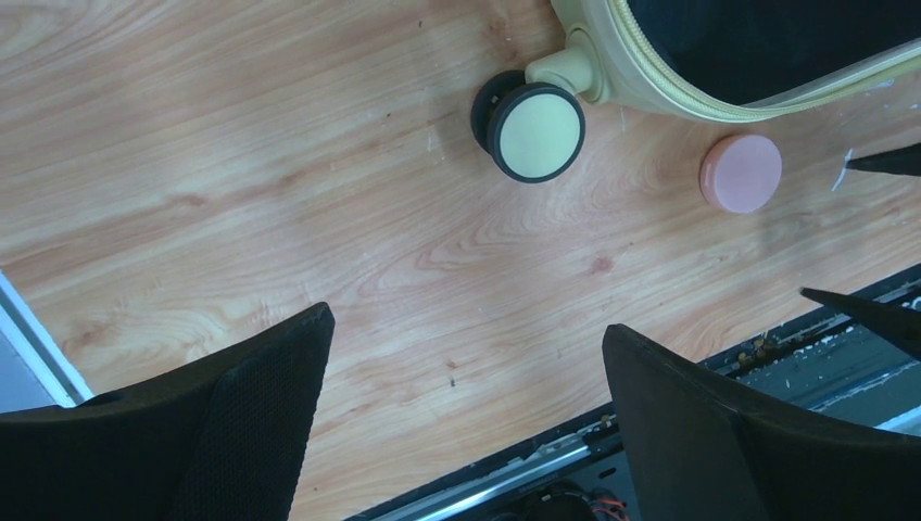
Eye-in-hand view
From the wheel at (x=526, y=114), how far is the pink disc at (x=743, y=163)? A rough figure will do.
Answer: 7 in
